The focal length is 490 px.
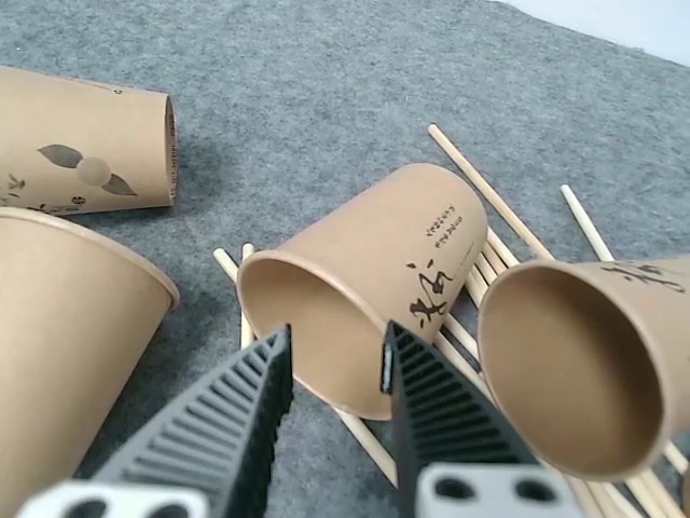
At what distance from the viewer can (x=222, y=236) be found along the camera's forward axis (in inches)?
8.73

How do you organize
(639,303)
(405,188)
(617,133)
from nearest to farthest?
(639,303) < (405,188) < (617,133)

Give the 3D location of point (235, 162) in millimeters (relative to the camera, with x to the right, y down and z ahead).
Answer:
(-50, -46, 248)

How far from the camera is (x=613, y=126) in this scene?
29.6 cm

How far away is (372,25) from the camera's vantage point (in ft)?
1.05

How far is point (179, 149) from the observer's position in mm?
247

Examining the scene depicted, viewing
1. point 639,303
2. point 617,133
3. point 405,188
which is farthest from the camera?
point 617,133

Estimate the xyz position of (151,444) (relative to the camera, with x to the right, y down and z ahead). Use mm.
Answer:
(-32, 33, 85)

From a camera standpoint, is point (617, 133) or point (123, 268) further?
point (617, 133)

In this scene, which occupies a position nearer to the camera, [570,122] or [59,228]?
[59,228]

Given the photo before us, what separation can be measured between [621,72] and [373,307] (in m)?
0.29

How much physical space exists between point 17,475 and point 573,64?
0.36 meters

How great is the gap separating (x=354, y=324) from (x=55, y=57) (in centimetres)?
23.9

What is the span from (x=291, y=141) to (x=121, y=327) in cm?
14.8

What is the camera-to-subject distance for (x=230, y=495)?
0.08m

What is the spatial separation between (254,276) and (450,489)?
10.4 centimetres

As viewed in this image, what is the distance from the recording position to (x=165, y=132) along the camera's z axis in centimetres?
19.5

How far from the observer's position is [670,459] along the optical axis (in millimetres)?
174

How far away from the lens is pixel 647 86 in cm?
31.9

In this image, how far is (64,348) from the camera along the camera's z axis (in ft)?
0.43

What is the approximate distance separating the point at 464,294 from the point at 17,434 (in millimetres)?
163

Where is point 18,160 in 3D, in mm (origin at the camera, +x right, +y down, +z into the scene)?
(-113, -33, 176)
